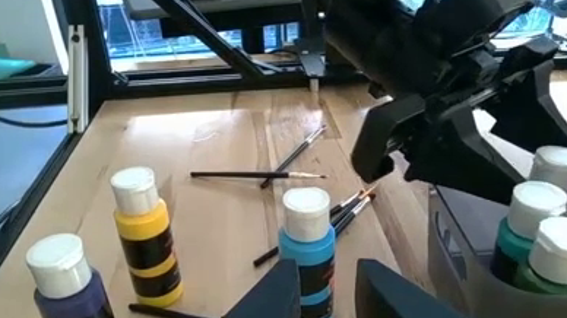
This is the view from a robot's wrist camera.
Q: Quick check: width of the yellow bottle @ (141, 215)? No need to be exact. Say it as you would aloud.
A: three centimetres
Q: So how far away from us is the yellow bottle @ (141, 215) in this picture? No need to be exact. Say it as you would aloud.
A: thirty centimetres
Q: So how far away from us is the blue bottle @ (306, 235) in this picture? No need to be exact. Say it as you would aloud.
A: twenty-seven centimetres
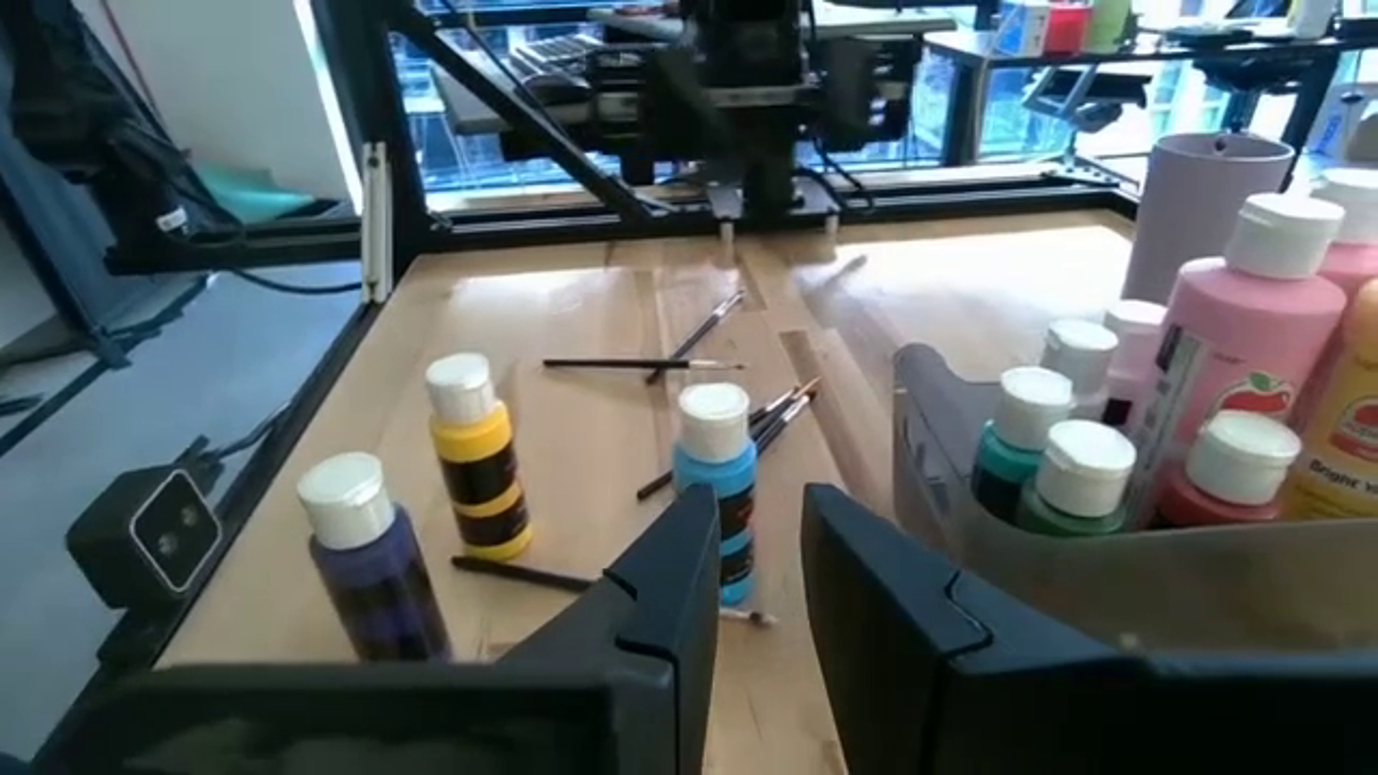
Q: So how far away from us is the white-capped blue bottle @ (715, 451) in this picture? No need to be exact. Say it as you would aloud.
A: twenty-seven centimetres
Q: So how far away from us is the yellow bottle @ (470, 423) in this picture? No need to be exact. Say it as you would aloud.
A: twenty-nine centimetres
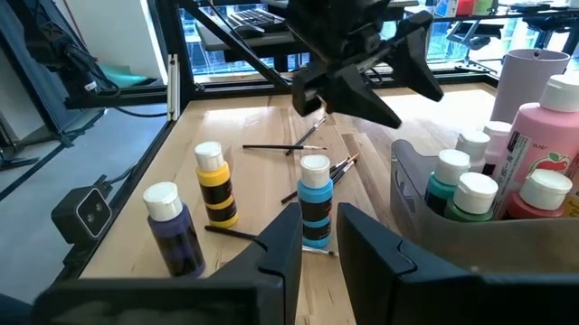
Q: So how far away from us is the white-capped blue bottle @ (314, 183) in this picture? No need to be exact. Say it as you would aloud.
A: twenty-seven centimetres
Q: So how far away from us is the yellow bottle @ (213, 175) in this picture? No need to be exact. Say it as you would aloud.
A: thirty centimetres
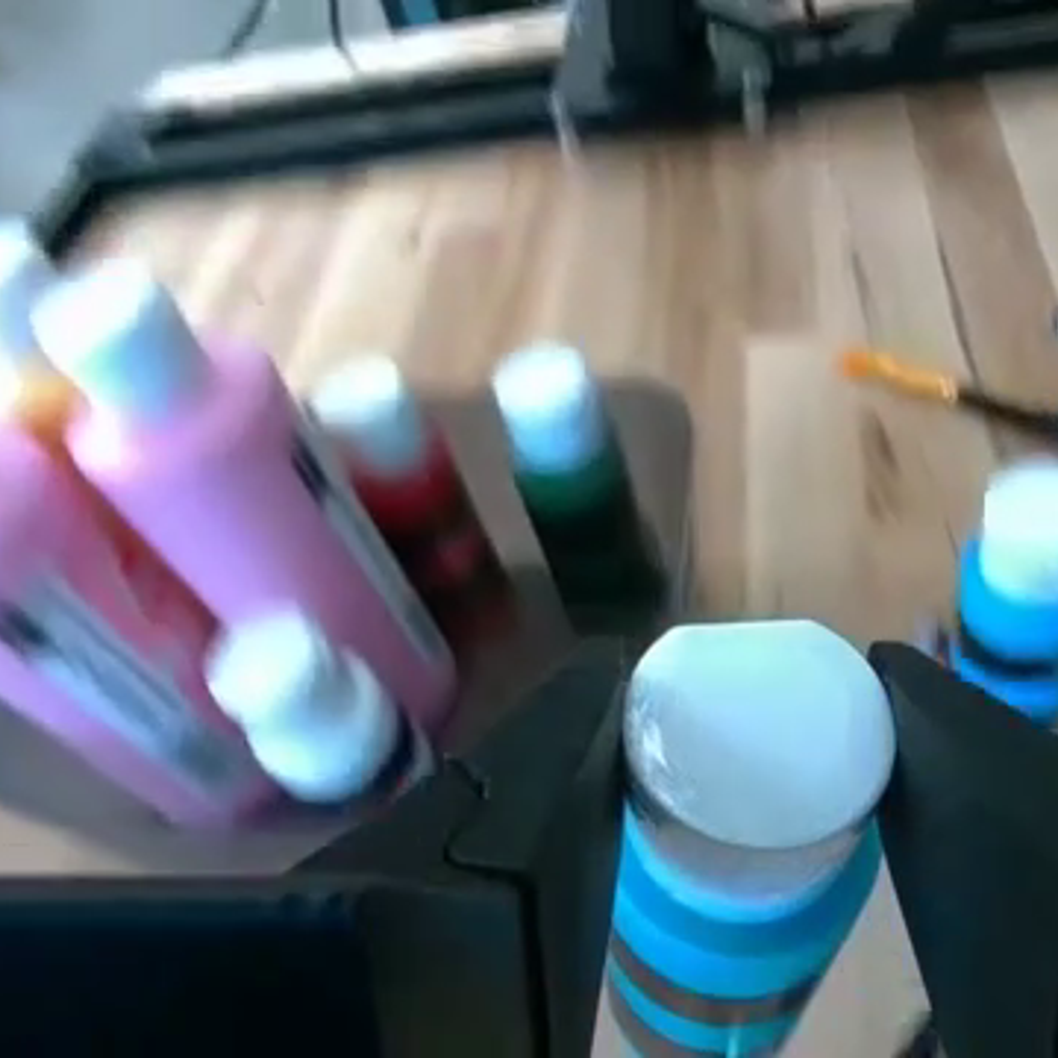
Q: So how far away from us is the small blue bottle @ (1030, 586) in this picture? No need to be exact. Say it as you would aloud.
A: twenty-one centimetres
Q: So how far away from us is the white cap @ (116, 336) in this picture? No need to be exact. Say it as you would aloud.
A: twenty centimetres
